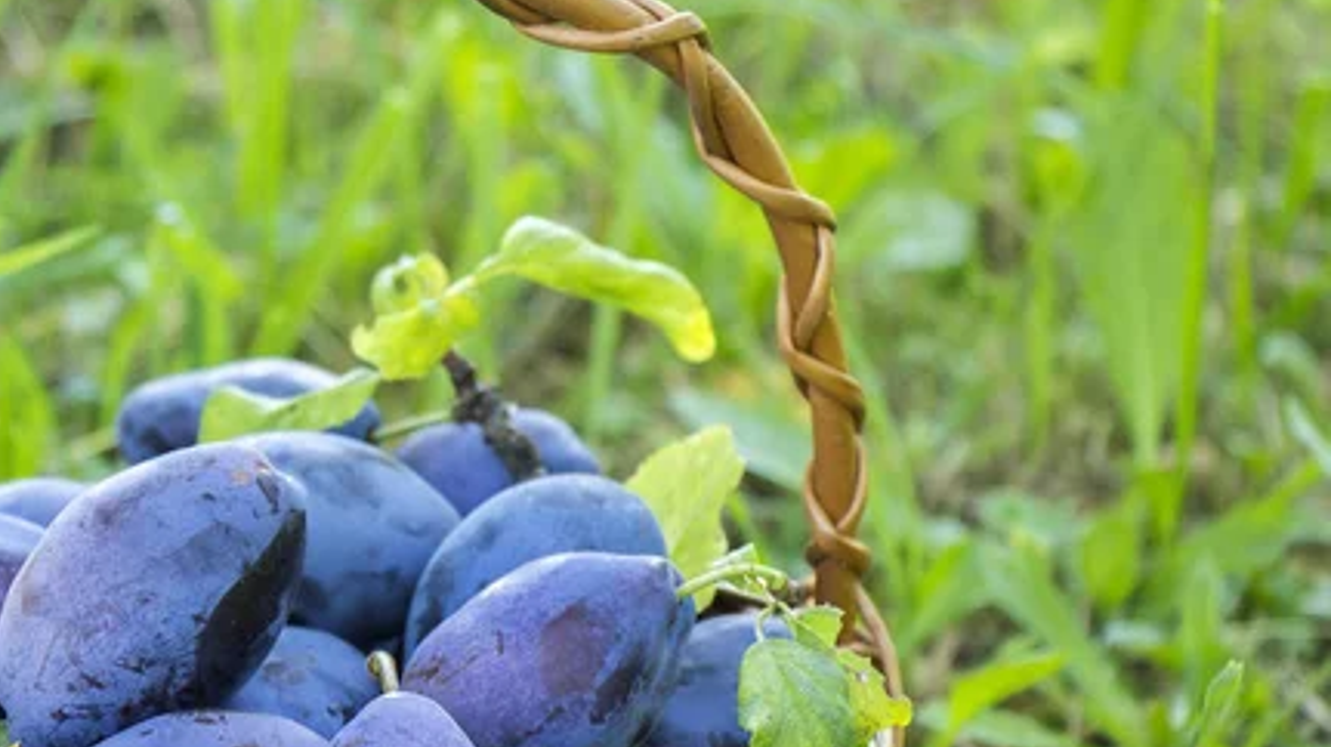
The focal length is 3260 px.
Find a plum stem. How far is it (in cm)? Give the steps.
Pixel: (492, 418)
Endpoints: (446, 353), (535, 476)
Apparent span = sqrt((535 - 446)^2 + (476 - 353)^2) = 152 px
True span ≈ 2.9 cm
Distance = focal length * true span / apparent span = 3260 * 2.9 / 152 = 62.2 cm
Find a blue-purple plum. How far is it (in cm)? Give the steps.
Pixel: (149, 597)
Endpoints: (10, 723), (285, 476)
Apparent span = sqrt((285 - 10)^2 + (723 - 476)^2) = 370 px
True span ≈ 6.1 cm
Distance = focal length * true span / apparent span = 3260 * 6.1 / 370 = 53.7 cm
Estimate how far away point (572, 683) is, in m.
0.536
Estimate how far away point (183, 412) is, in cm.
63.6
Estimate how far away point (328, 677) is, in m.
0.566
